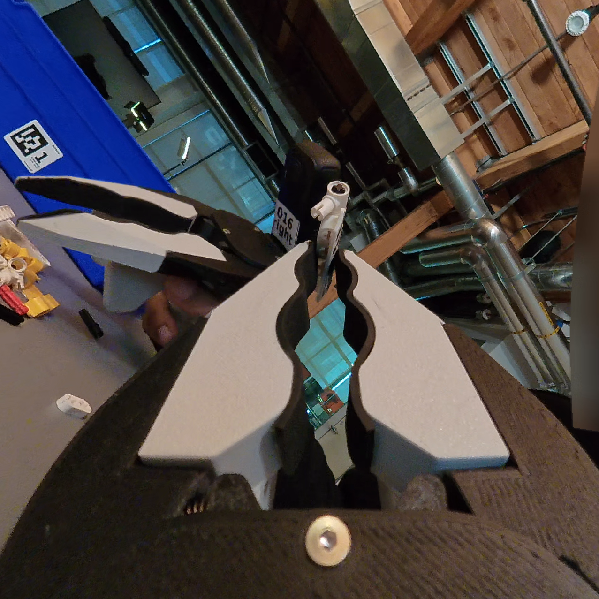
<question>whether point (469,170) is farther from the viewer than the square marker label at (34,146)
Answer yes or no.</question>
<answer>yes</answer>
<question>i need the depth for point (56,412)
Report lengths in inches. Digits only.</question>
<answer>6.4</answer>
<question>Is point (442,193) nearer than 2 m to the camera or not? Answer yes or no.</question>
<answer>no</answer>
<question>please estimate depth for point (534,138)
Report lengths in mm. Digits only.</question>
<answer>2706</answer>
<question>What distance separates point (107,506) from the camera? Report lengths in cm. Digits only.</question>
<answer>6.2</answer>
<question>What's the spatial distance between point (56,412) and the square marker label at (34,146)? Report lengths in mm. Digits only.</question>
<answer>284</answer>
